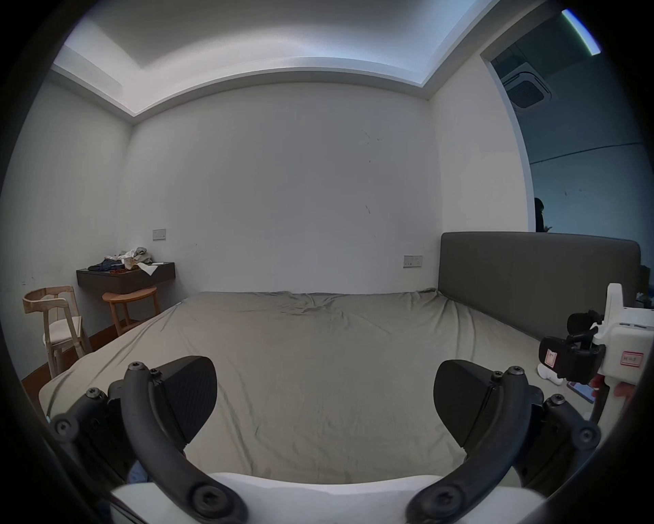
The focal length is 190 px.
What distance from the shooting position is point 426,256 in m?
1.479

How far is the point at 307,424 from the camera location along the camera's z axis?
1.158 ft

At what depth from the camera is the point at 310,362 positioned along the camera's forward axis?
2.045 feet

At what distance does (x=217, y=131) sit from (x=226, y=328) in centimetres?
156.6

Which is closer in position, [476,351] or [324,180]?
[476,351]

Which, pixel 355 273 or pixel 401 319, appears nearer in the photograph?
pixel 401 319

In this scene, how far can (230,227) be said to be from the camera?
1358mm

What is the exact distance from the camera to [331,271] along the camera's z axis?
145.0 centimetres

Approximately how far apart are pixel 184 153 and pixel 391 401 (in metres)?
2.127

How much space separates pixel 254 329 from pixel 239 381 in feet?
1.226

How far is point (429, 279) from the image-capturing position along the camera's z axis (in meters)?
1.507

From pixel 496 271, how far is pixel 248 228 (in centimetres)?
167.6

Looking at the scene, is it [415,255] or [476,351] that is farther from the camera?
[415,255]

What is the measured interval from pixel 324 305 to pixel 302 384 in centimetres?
70.9

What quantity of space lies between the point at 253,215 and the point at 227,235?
0.263 metres

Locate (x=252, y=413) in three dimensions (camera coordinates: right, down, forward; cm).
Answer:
(-18.7, 37.7, 36.7)

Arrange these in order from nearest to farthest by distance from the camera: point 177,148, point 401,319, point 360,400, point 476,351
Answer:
point 360,400, point 476,351, point 401,319, point 177,148

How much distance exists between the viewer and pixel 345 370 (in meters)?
0.575

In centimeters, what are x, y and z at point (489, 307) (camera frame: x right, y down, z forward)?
(96.7, 26.6, 87.3)

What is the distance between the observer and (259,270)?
141.5 cm

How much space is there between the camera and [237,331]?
2.647 ft

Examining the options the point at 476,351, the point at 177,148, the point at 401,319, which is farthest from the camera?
the point at 177,148

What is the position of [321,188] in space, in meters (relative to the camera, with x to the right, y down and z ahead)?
(-0.046, -0.548, 1.369)
